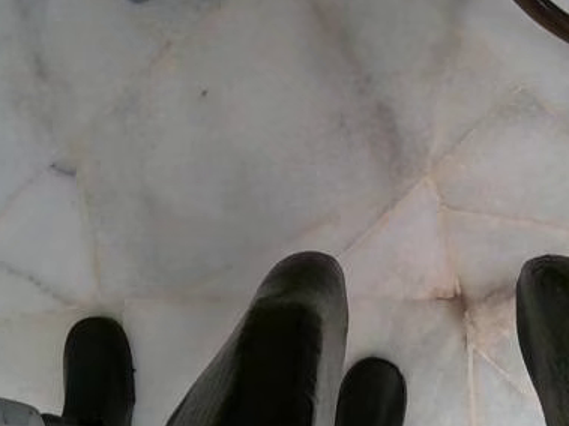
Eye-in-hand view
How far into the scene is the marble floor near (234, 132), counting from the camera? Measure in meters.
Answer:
0.697
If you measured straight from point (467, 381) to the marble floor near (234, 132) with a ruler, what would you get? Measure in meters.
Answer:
0.372
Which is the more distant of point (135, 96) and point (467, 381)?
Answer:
point (135, 96)
